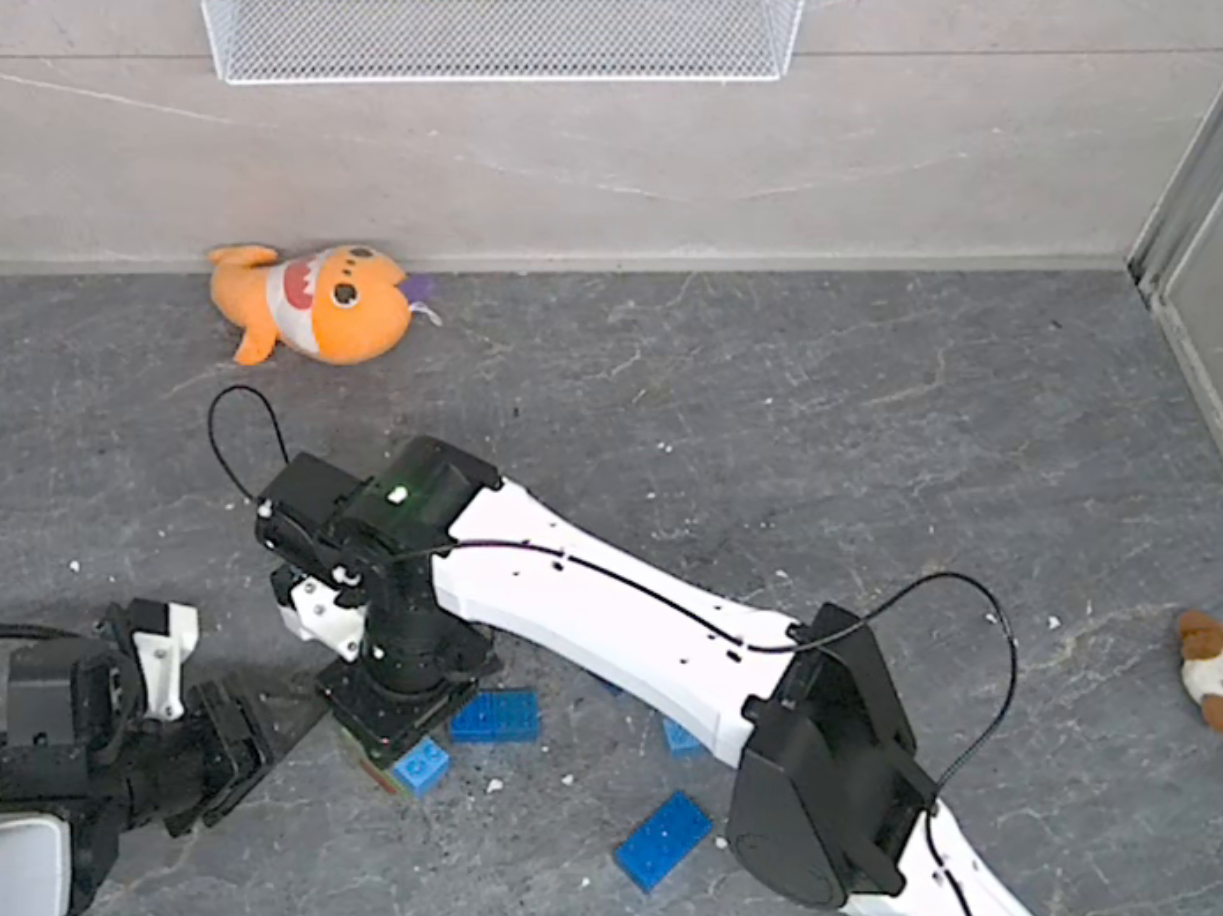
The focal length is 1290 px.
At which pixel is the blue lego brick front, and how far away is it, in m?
(666, 837), 0.868 m
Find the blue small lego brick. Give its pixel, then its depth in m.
(496, 715), 0.928 m
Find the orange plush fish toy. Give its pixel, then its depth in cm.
(346, 306), 108.4 cm
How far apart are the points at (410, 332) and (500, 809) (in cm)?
42.2
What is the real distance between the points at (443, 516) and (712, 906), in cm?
38.0
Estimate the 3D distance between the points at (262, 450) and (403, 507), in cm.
45.2
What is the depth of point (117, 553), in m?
1.036
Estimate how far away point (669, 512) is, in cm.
106.2
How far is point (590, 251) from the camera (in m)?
1.269
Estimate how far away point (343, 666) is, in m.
0.805
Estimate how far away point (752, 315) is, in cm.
120.4
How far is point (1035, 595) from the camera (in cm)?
101.1
